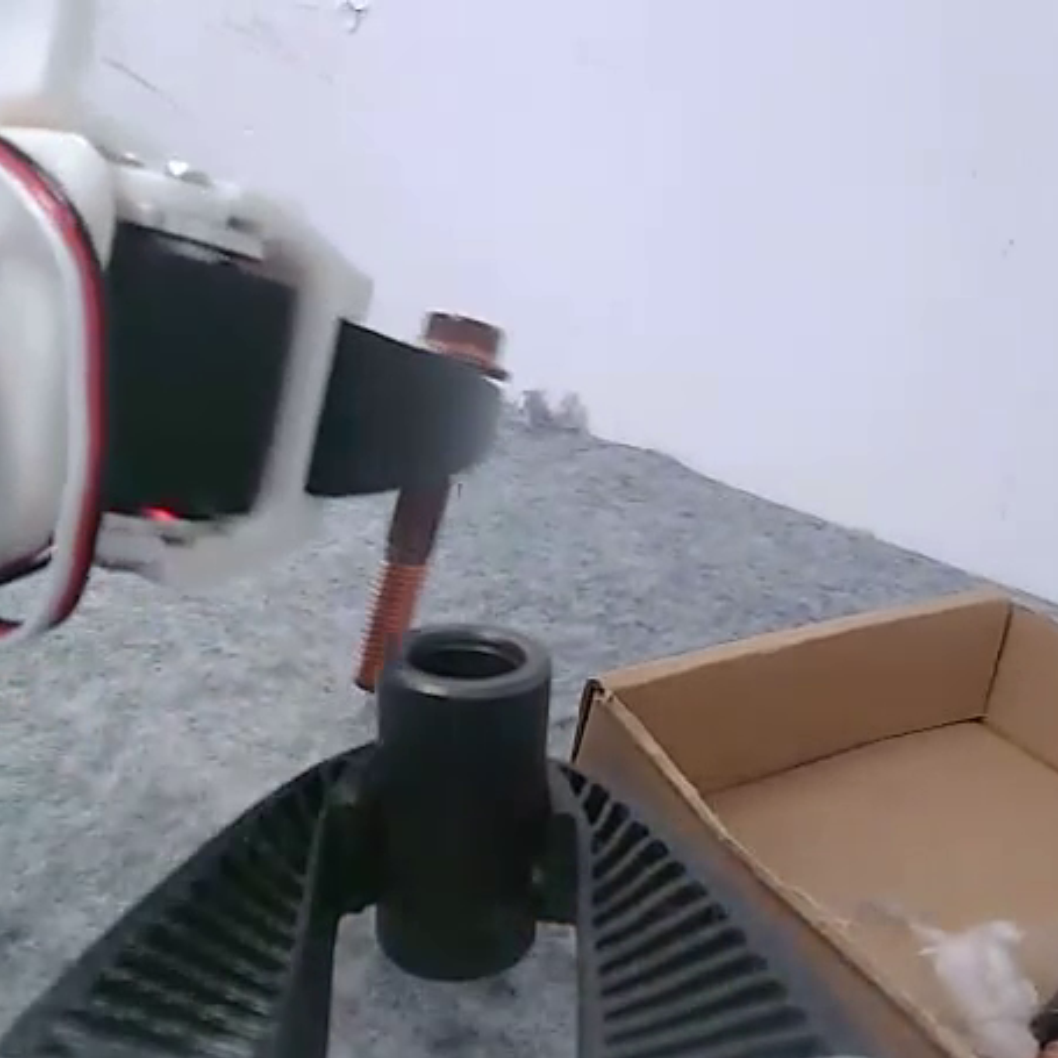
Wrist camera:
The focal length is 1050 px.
How far should the jaws open to grab the black sleeve (millimeters)? No need to be exact.
20 mm.
The length of the black sleeve is what (millimeters)? No need to be exact.
40 mm.
From the camera, how far is the black sleeve (millimeters)? No need to be exact.
108 mm.
